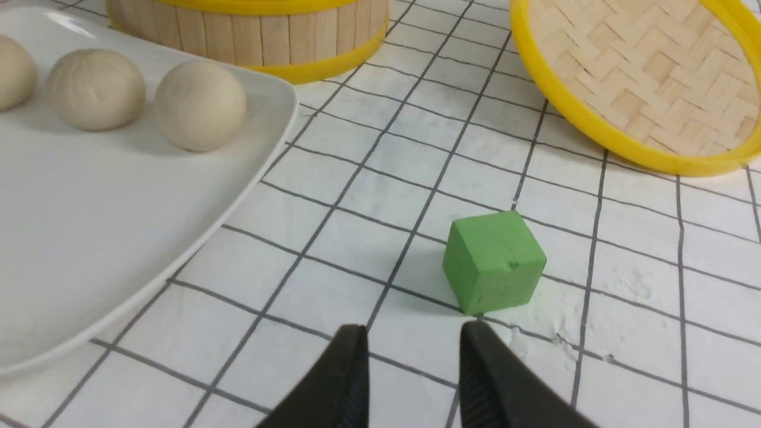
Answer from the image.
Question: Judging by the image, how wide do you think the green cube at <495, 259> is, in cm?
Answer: around 5.0 centimeters

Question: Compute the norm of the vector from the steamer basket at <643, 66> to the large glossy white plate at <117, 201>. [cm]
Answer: around 37.2 centimeters

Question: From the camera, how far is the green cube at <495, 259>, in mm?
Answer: around 242 millimeters

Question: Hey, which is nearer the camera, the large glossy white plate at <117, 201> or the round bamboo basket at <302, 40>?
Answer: the large glossy white plate

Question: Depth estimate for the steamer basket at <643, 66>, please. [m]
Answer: around 0.408 meters

